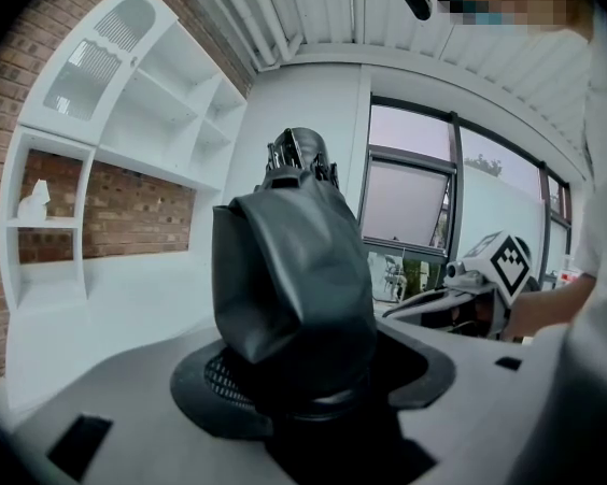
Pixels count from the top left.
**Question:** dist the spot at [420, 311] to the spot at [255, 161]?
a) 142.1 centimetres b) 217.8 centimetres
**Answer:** a) 142.1 centimetres

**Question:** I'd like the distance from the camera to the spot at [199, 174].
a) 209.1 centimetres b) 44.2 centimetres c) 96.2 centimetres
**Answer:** c) 96.2 centimetres

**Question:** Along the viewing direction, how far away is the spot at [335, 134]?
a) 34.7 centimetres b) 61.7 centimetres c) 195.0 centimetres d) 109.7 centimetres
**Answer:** d) 109.7 centimetres

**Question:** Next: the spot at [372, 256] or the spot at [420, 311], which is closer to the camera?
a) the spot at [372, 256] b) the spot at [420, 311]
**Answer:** b) the spot at [420, 311]

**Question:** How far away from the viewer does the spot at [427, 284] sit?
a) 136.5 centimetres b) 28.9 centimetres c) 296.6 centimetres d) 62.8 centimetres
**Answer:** a) 136.5 centimetres

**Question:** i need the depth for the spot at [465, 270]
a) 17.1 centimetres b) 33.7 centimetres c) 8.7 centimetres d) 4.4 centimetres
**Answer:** a) 17.1 centimetres

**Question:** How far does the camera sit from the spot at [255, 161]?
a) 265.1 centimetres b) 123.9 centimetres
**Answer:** b) 123.9 centimetres

